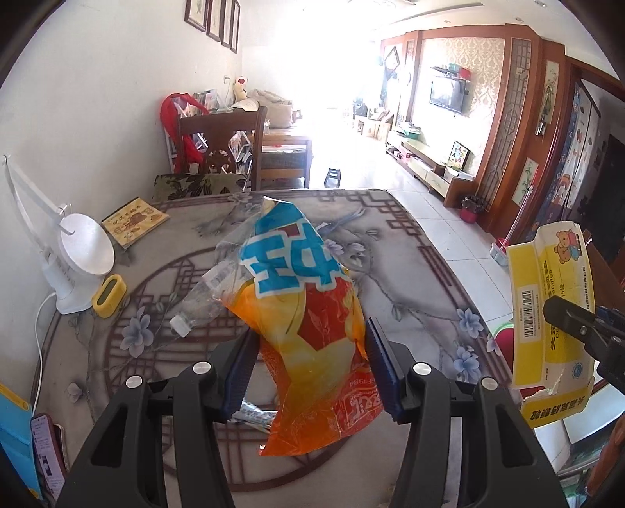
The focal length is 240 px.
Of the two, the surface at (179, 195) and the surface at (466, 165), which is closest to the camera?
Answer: surface at (179, 195)
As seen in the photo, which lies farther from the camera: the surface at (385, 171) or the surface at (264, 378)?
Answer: surface at (385, 171)
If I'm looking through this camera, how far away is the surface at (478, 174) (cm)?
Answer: 204.3
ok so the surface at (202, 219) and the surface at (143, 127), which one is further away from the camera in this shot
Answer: surface at (143, 127)
